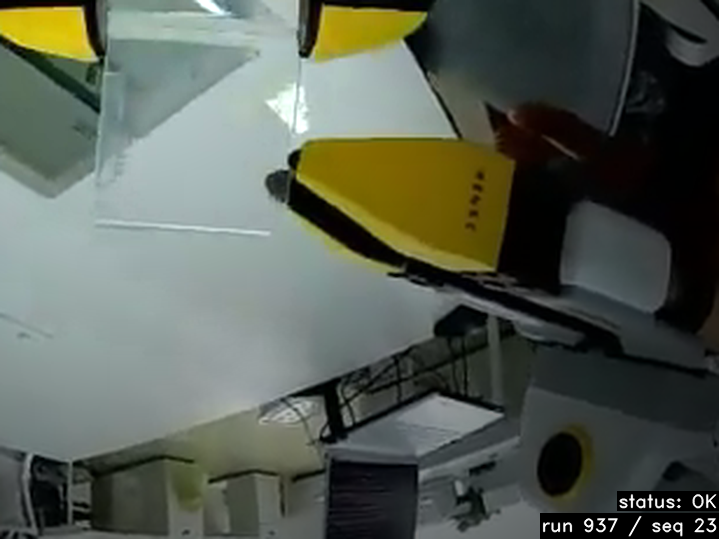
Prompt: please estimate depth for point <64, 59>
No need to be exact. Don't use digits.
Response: twenty-seven centimetres

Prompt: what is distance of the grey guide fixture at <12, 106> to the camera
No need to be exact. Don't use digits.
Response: twenty-eight centimetres

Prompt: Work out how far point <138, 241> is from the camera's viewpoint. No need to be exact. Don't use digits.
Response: forty-eight centimetres

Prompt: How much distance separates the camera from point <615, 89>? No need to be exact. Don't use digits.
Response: twenty-five centimetres

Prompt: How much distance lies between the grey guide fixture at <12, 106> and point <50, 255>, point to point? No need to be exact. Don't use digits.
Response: twenty-two centimetres

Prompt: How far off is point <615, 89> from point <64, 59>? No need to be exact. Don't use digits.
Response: thirty-six centimetres

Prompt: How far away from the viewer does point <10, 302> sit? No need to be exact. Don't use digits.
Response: fifty centimetres

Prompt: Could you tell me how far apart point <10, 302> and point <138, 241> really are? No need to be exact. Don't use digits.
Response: twenty-one centimetres

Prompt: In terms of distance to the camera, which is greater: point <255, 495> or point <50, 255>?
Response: point <255, 495>

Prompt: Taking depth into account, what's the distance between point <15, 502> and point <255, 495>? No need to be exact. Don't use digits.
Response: three hundred four centimetres

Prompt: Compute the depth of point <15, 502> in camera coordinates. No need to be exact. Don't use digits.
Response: one hundred seventy-five centimetres

